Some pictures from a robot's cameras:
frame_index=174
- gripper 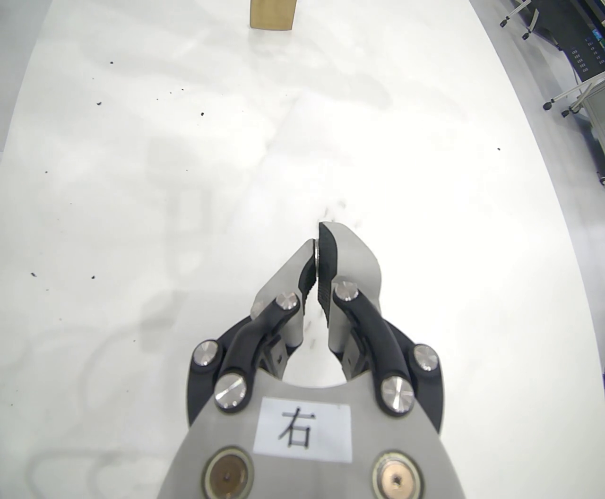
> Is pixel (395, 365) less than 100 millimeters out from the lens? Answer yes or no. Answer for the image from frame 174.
yes
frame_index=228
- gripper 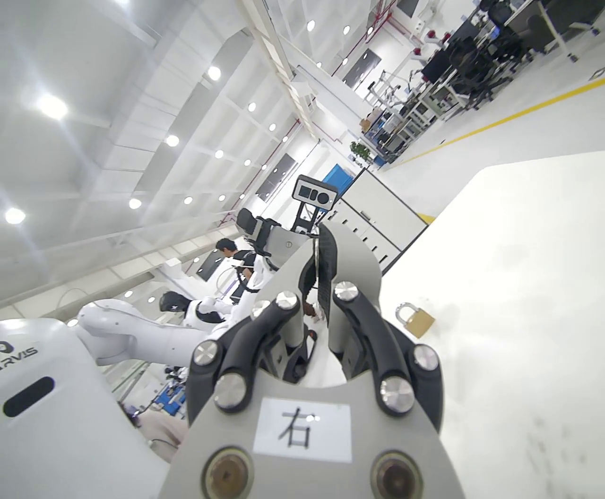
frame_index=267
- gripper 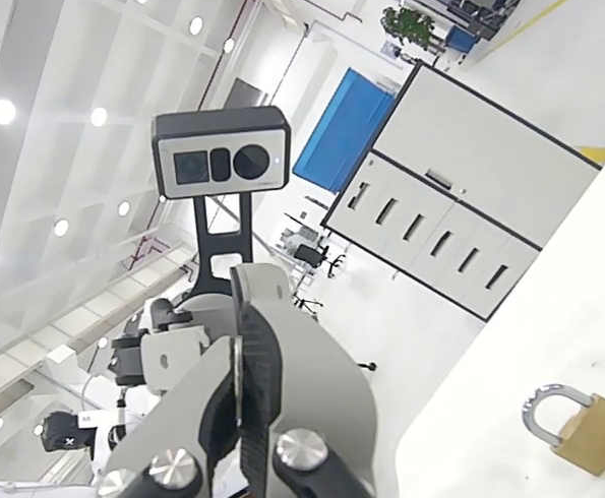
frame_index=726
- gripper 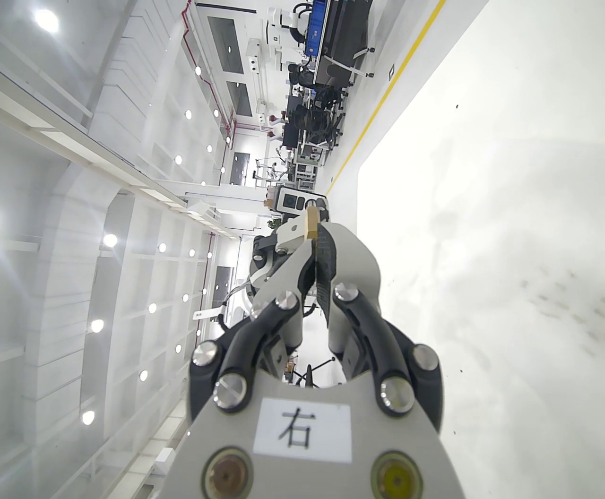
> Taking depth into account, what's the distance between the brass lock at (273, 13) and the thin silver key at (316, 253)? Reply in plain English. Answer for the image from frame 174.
Measured in 3D, the distance from the brass lock at (273, 13) to the thin silver key at (316, 253) is 256 millimeters.
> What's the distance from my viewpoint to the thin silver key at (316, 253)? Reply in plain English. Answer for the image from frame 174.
The thin silver key at (316, 253) has a depth from the camera of 109 millimeters.
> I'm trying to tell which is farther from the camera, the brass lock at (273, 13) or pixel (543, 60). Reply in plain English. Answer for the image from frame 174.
Comparing pixel (543, 60) and the brass lock at (273, 13), the more distant object is pixel (543, 60).
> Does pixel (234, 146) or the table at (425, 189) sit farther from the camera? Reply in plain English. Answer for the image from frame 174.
For pixel (234, 146) versus the table at (425, 189), the deeper object is the table at (425, 189).
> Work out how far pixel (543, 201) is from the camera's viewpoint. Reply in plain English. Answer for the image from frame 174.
The image puts pixel (543, 201) at a depth of 278 millimeters.
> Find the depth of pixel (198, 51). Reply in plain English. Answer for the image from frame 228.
Measured from the camera, pixel (198, 51) is 2638 millimeters away.
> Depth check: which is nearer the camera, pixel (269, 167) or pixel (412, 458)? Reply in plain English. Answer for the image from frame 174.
Between pixel (269, 167) and pixel (412, 458), the lens is nearest to pixel (412, 458).
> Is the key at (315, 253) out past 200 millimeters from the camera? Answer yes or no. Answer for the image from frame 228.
no
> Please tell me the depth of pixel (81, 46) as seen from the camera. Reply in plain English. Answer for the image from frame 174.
Looking through the camera, pixel (81, 46) is about 180 millimeters away.
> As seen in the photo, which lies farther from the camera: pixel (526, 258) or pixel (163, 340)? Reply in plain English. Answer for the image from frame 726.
Between pixel (526, 258) and pixel (163, 340), the one lying at greater depth is pixel (163, 340).
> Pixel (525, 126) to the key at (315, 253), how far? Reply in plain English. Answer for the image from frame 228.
Taking depth into account, pixel (525, 126) and the key at (315, 253) are 2780 millimeters apart.
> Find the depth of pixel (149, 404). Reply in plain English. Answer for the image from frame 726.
Looking through the camera, pixel (149, 404) is about 3966 millimeters away.
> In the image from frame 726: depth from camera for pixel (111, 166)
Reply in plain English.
The estimated depth of pixel (111, 166) from the camera is 2634 millimeters.
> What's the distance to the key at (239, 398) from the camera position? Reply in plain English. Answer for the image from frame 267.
The depth of the key at (239, 398) is 108 millimeters.
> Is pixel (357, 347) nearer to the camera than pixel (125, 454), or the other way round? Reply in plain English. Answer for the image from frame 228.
Of pixel (357, 347) and pixel (125, 454), the one nearer the lens is pixel (357, 347).
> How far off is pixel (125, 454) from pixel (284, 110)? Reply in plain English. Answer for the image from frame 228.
The distance from pixel (284, 110) to pixel (125, 454) is 6253 millimeters.
